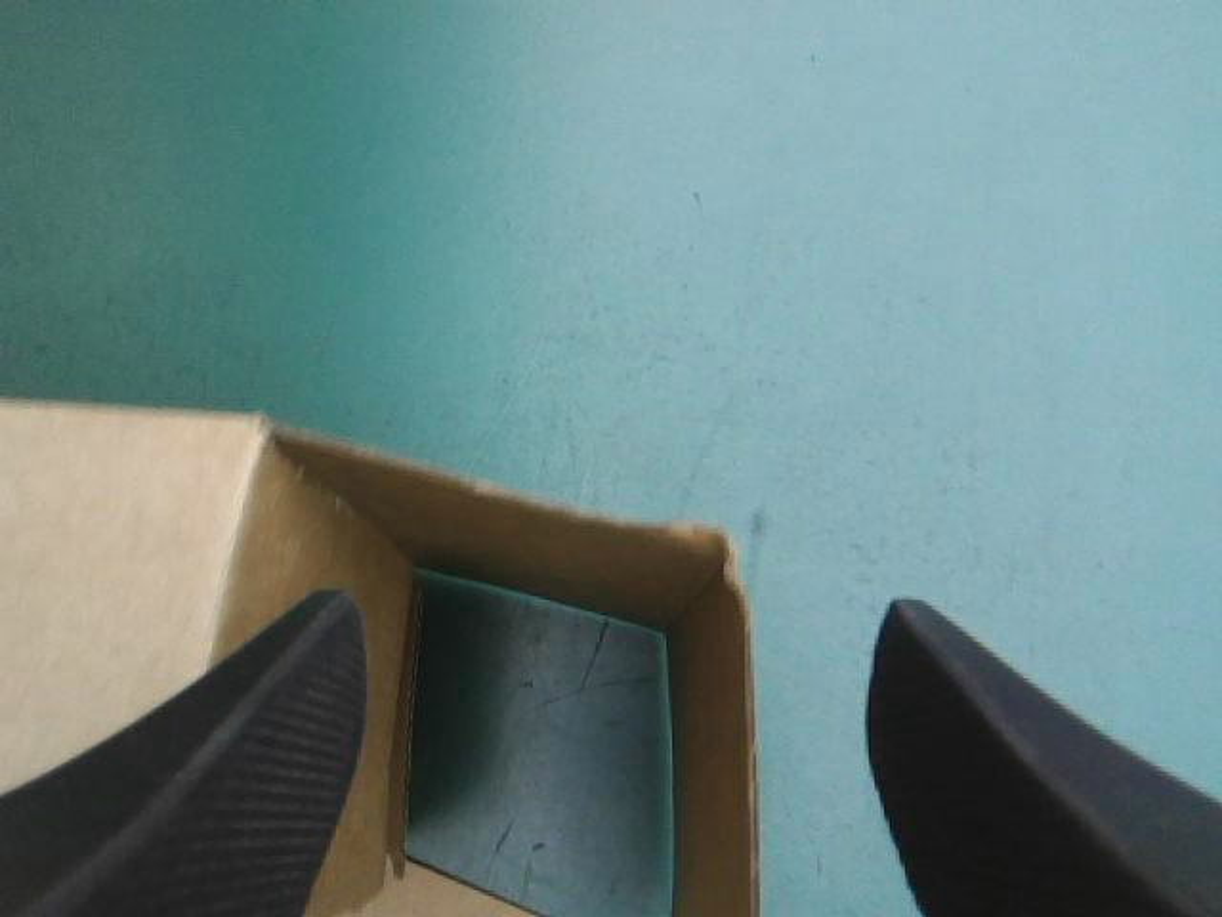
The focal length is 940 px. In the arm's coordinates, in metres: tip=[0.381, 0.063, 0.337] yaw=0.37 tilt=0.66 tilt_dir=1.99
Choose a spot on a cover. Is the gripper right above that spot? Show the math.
Cover: at (545, 747)
Going straight down, the gripper lands at: (631, 688)
Gap right in the image ≈ -0.032 m
Gap up in the image ≈ -0.022 m
Image right, in the arm's axes = (cos(yaw), sin(yaw)) = (cos(0.37), sin(0.37)) = (0.932, 0.362)
Image up, in the arm's axes = (-sin(yaw), cos(yaw)) = (-0.362, 0.932)
Move = gap right × image right + gap up × image up = -0.032 × (0.932, 0.362) + (-0.022) × (-0.362, 0.932) = (-0.022, -0.032) m
Target = tip + move = (0.381, 0.063) + (-0.022, -0.032) = (0.359, 0.031) m
Length of the move = √((-0.022)² + (-0.032)²) = 0.039 m
Lined up (within 0.02 m)? 0.039 ≥ 0.02, so no
